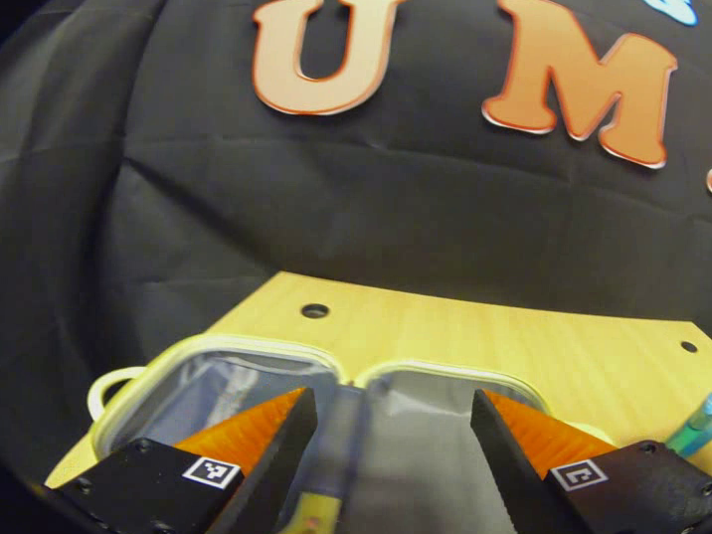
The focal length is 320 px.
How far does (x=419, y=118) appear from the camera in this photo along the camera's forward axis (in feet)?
1.411

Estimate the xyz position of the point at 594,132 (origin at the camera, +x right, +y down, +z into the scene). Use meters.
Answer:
(0.385, -0.252, 0.364)

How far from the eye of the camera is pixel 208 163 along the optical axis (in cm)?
54.0

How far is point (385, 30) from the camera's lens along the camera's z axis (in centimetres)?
35.2

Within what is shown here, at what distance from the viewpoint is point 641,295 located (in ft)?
1.646

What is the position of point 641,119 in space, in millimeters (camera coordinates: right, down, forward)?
(482, -290, 313)

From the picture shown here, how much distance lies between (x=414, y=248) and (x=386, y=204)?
10.6 cm

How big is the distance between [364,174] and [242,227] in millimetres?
279

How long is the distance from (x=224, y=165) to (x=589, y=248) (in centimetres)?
72.4

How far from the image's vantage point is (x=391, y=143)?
46.3 centimetres

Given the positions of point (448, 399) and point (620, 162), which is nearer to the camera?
point (448, 399)

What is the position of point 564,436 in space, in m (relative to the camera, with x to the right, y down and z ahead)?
(0.073, 0.072, 0.081)

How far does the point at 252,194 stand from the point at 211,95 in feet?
0.778

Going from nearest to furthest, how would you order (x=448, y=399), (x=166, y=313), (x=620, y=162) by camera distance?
(x=448, y=399)
(x=620, y=162)
(x=166, y=313)

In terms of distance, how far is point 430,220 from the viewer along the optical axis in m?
0.524

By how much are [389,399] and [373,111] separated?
452 mm

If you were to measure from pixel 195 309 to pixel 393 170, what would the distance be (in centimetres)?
56.7

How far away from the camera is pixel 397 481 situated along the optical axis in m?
0.208

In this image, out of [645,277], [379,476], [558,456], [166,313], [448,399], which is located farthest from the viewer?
[166,313]

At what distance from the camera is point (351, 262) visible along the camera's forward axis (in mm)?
609

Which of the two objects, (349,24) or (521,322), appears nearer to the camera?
(349,24)

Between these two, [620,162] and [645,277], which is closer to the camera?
[620,162]

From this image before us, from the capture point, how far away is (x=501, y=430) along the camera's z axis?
0.316ft
